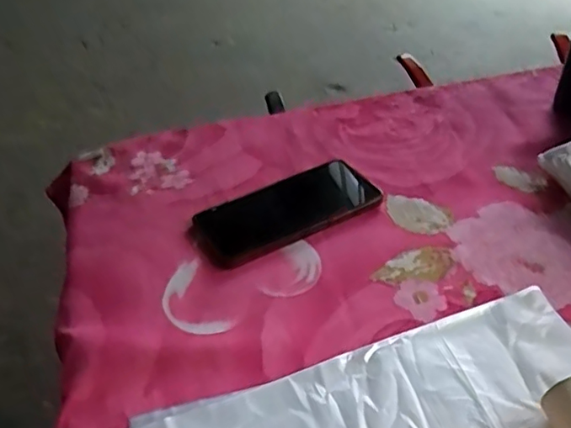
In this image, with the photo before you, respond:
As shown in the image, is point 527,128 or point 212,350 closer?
point 212,350

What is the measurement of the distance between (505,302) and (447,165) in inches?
7.36

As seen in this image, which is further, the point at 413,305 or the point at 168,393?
the point at 413,305

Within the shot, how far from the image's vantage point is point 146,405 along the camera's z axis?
388mm

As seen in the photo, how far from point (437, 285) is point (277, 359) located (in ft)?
0.461

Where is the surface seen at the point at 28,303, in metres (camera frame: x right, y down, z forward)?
(-0.559, 0.194, 1.248)

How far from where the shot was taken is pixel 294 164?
22.31 inches

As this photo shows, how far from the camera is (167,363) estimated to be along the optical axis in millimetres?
406

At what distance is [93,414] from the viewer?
1.272 feet

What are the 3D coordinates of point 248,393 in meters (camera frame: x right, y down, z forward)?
(-0.024, 0.119, 0.379)

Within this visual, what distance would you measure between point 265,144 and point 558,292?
31.0 cm

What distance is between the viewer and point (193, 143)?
618mm

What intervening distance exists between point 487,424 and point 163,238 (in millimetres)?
293

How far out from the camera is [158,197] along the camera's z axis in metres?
0.551

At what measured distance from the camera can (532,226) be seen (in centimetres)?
49.2

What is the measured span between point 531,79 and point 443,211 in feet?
0.922

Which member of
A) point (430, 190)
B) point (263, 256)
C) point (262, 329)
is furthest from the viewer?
point (430, 190)

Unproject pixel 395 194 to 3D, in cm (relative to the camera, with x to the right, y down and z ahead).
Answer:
(10.2, -1.8, 53.5)

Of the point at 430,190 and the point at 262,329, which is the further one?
the point at 430,190

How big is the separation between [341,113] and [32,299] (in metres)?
0.919

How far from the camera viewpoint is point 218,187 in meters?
0.545

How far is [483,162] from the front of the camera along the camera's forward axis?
1.862ft

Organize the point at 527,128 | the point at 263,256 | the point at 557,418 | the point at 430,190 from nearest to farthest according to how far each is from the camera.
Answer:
the point at 557,418 → the point at 263,256 → the point at 430,190 → the point at 527,128
